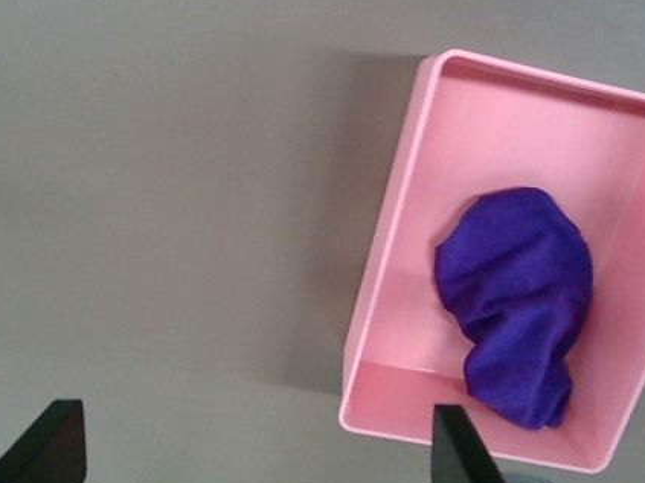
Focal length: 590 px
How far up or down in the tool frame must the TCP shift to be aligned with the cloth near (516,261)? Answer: 3.7 cm down.
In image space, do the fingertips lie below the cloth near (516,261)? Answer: Yes.
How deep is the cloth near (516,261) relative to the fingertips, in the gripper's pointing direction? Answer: 36.9 cm forward.
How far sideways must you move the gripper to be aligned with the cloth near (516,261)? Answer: 20.7 cm right.
